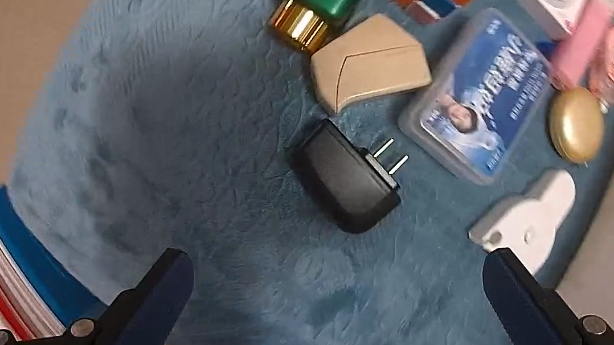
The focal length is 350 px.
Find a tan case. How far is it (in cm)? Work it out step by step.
Location: (372, 70)
Endpoints: (355, 25), (377, 97)
Span in the image = sqrt((377 - 355)**2 + (97 - 25)**2) = 75 px
True span ~ 4.4 cm
Depth = focal length * true span / span in the image = 350 * 4.4 / 75 = 20.5 cm
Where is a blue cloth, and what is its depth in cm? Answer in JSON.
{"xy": [198, 44], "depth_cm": 20.4}
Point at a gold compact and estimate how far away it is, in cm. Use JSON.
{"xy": [577, 124], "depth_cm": 22.5}
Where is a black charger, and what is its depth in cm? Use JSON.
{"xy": [343, 184], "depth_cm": 20.2}
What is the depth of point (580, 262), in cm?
21.3
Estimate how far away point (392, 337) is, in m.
0.227
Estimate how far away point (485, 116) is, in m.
0.197
